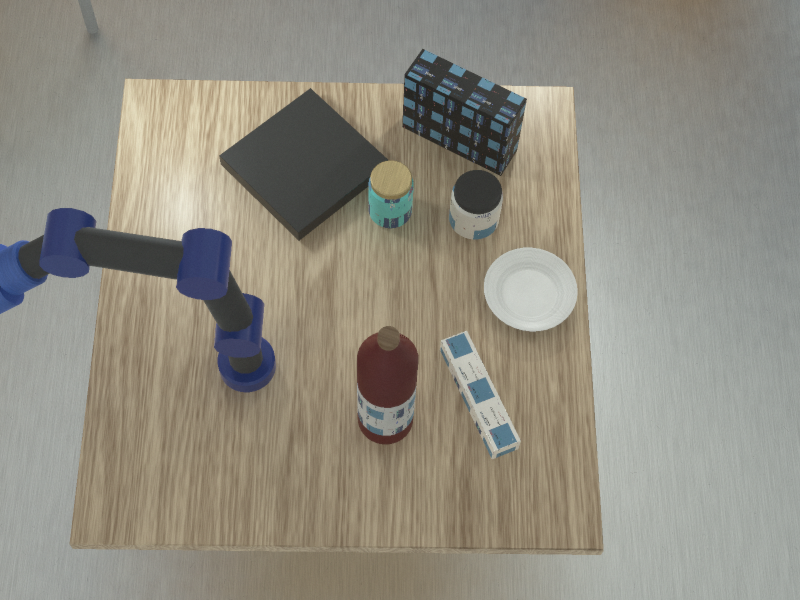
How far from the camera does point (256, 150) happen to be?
224.9 centimetres

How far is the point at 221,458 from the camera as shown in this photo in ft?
6.671

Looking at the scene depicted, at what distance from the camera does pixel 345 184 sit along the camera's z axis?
2.223 meters

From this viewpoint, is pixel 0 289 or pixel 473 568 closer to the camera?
pixel 0 289

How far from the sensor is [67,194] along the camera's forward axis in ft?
9.779

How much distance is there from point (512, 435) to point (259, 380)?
404mm

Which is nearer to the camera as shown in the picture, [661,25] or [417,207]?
[417,207]

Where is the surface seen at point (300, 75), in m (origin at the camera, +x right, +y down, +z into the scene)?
(-0.239, -0.538, 3.142)

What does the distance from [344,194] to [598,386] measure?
2.835 ft

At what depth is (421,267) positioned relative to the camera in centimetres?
219.0

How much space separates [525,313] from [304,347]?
366 mm

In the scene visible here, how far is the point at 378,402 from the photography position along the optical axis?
189.7cm

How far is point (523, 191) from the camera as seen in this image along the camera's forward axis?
7.416 feet

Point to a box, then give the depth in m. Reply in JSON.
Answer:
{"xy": [479, 395], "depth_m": 2.049}

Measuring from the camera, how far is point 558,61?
3178mm

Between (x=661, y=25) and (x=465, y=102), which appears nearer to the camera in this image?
(x=465, y=102)

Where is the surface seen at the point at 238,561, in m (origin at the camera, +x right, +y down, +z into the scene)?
(-0.322, 0.522, 2.616)

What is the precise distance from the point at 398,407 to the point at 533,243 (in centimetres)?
45.2
